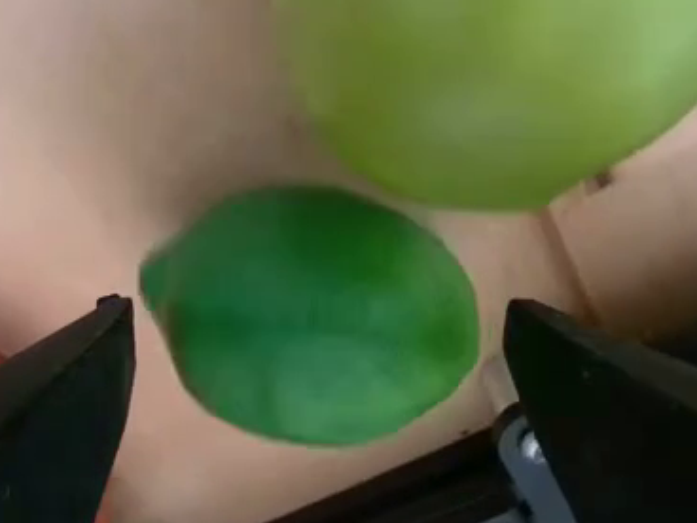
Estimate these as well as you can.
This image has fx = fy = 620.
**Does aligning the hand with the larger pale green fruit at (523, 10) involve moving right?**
yes

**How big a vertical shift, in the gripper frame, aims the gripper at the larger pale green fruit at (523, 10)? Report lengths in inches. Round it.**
2 inches up

